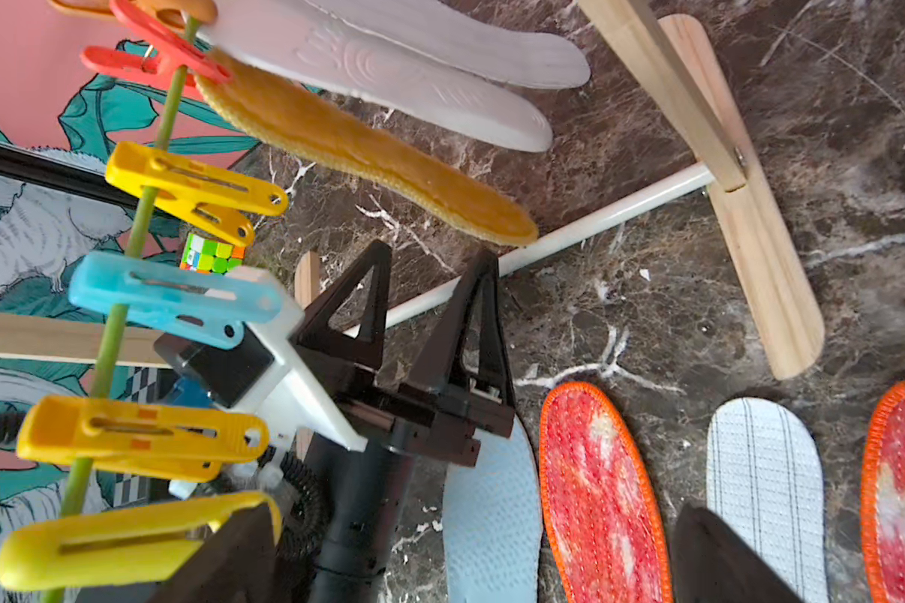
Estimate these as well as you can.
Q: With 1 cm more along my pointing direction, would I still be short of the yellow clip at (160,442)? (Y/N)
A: Y
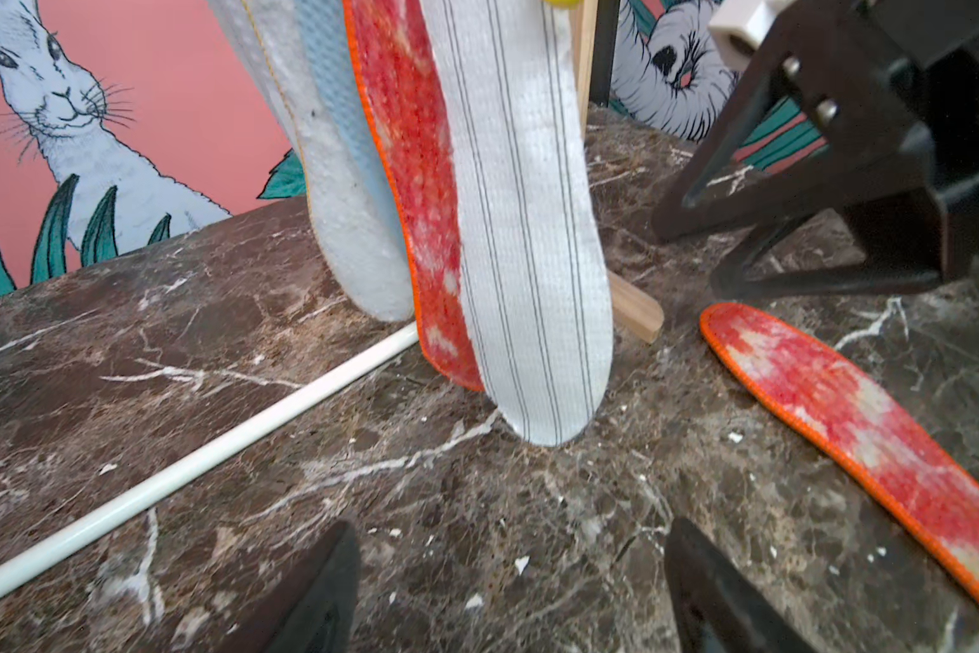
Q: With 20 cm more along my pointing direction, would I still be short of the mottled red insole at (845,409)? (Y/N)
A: N
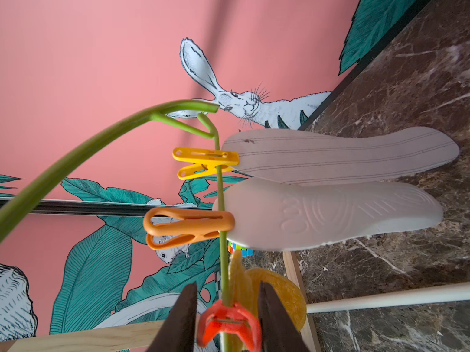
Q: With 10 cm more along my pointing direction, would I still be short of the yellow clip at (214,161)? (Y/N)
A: N
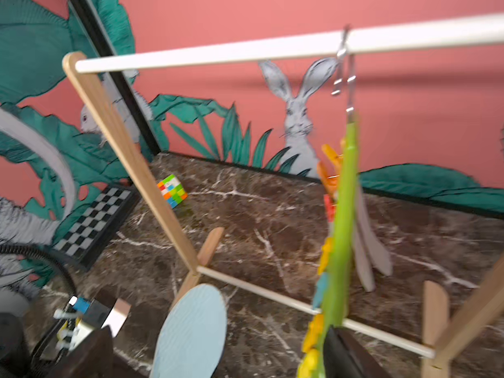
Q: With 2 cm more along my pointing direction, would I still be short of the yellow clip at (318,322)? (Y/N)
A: Y
